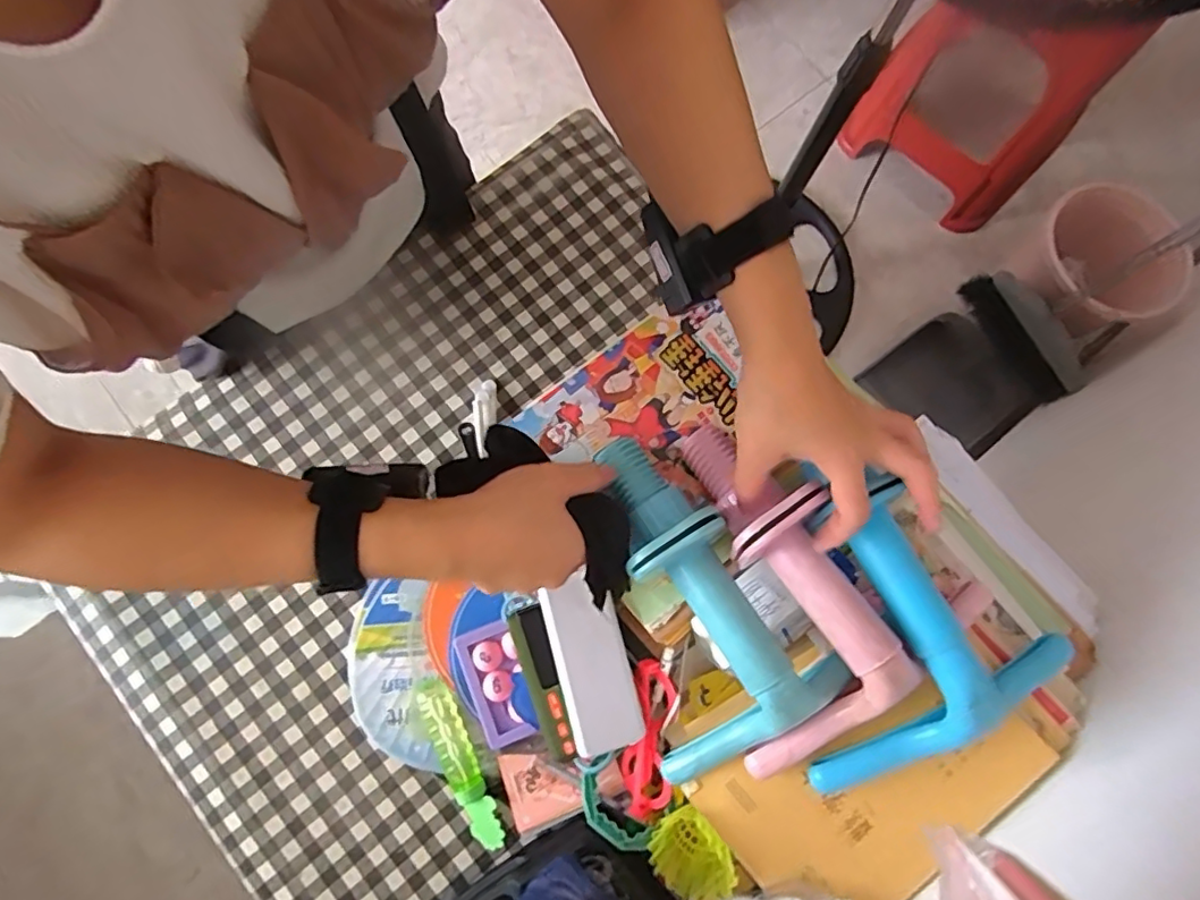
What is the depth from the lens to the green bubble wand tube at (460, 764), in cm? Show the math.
Edge pixels: (425, 679), (495, 851)
Actual span across the view: about 15.0 cm
Span in pixels = sqrt((495 - 425)^2 + (851 - 679)^2) = 186 px
Focal length: about 630 px
Distance from the camera = focal length * actual span / span in pixels = 630 * 15.0 / 186 = 50.8 cm
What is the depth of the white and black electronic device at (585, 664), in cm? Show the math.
Edge pixels: (552, 589), (607, 753)
Actual span across the view: about 12.8 cm
Span in pixels = sqrt((607 - 552)^2 + (753 - 589)^2) = 173 px
Distance from the camera = focal length * actual span / span in pixels = 630 * 12.8 / 173 = 46.6 cm
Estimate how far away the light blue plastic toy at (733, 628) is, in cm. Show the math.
Edge pixels: (595, 455), (810, 716)
Actual span across the view: about 22.9 cm
Span in pixels = sqrt((810 - 595)^2 + (716 - 455)^2) = 338 px
Distance from the camera = focal length * actual span / span in pixels = 630 * 22.9 / 338 = 42.7 cm
